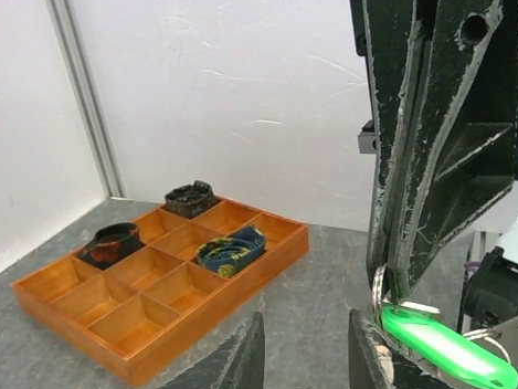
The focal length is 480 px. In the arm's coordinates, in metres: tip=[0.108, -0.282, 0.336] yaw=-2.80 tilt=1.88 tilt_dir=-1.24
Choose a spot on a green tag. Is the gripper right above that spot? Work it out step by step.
Green tag: pixel (467, 363)
Where the gripper would land: below the picture
Offset right in the picture ≈ 0.043 m
Offset up in the picture ≈ -0.026 m (measured in the arm's xy plane; from this camera angle, the point appears above the landing spot)
Picture right, in the arm's axes = (cos(yaw), sin(yaw)) = (cos(-2.80), sin(-2.80)) = (-0.942, -0.335)
Picture up, in the arm's axes = (-sin(yaw), cos(yaw)) = (0.335, -0.942)
Move = offset right · picture right + offset up · picture up = 0.043 · (-0.942, -0.335) + (-0.026) · (0.335, -0.942) = (-0.049, 0.010) m
Target = tip + move = (0.108, -0.282) + (-0.049, 0.010) = (0.059, -0.272) m
Length of the move = √((-0.049)² + 0.010²) = 0.050 m
Lined up (within 0.02 m)? 0.050 ≥ 0.02, so no
